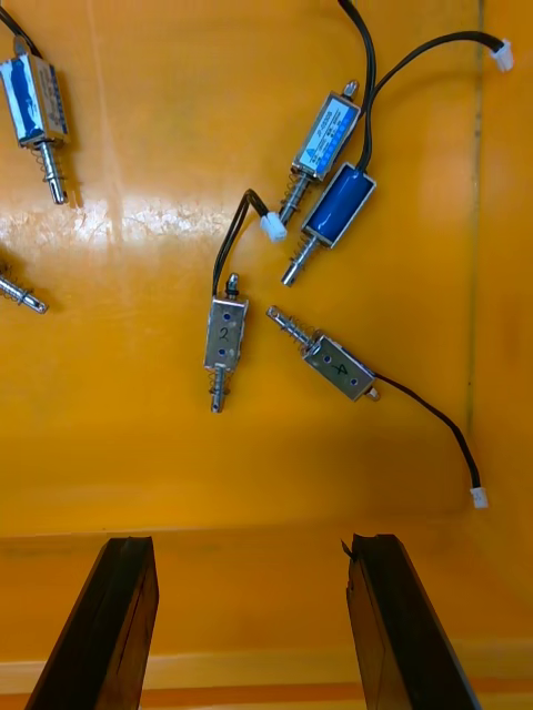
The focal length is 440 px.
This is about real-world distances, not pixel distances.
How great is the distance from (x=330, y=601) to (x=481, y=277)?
147mm

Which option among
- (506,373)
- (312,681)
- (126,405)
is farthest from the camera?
(126,405)

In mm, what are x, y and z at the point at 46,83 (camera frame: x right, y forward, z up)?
(-80, 165, 100)

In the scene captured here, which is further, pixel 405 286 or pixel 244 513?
pixel 244 513

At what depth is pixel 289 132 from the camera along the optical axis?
0.582 feet

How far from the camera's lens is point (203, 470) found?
20.7 cm

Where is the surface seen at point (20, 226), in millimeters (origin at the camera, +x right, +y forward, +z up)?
(-101, 186, 51)

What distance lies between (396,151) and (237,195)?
6.8cm

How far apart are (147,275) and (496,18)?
16.9 cm

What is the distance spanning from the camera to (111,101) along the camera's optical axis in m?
0.18

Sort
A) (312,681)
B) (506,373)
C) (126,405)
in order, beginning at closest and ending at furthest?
(312,681)
(506,373)
(126,405)

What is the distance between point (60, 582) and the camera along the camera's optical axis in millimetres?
187

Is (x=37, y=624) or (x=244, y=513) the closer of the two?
(x=37, y=624)

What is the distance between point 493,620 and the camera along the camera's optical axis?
6.04 inches

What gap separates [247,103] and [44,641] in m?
0.22

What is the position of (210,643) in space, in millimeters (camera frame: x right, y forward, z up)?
(-16, 153, -106)

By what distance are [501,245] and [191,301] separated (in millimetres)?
128

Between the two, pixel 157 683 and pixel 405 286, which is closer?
pixel 157 683

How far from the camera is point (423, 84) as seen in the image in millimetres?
173

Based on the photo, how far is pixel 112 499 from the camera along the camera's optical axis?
0.21 metres

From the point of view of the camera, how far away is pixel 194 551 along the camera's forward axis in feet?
0.66

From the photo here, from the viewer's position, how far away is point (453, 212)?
0.598 feet

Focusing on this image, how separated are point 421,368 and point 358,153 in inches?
3.80
